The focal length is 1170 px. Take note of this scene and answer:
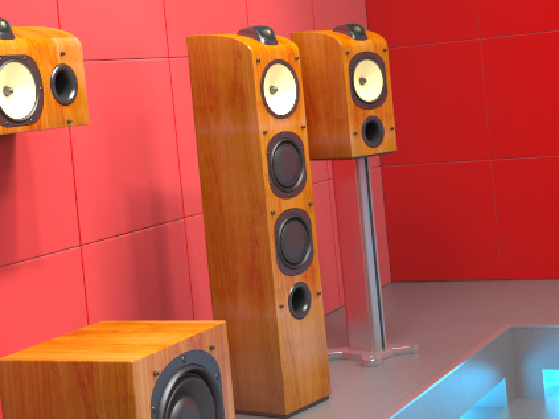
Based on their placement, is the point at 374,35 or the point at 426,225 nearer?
the point at 374,35

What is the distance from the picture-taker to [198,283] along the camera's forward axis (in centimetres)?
377

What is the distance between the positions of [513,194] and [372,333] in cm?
127

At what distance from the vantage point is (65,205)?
3.22 metres

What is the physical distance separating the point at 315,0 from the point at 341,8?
231mm

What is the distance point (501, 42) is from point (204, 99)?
186 centimetres

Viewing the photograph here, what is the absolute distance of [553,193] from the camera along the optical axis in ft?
15.3

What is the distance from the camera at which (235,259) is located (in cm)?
323

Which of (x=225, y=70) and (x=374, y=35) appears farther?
(x=374, y=35)

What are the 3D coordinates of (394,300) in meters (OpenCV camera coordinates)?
(0.45, 0.36, 4.64)

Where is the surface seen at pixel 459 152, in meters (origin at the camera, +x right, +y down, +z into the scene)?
(0.74, -0.23, 4.82)

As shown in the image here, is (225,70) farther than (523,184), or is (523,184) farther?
(523,184)

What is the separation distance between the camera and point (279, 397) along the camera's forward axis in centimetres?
320

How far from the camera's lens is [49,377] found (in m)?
2.55

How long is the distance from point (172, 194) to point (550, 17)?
1.81m

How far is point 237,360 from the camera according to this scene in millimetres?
3274

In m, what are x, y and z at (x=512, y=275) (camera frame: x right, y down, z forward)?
(0.95, 0.27, 4.79)

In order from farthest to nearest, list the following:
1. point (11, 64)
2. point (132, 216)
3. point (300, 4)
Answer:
point (300, 4)
point (132, 216)
point (11, 64)

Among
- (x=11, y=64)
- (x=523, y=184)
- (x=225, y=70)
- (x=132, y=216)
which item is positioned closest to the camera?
(x=11, y=64)

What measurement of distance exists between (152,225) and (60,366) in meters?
1.07

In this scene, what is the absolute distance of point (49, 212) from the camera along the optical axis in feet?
10.4

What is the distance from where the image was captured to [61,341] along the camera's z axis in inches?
107

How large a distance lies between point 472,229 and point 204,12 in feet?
5.33
